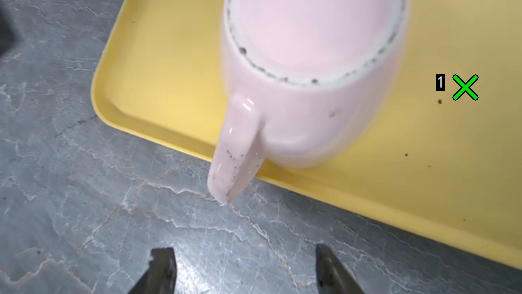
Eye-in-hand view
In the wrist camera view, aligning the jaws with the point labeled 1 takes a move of 14 centimetres to the right and 4 centimetres up.
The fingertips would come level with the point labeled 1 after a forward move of 8 centimetres.
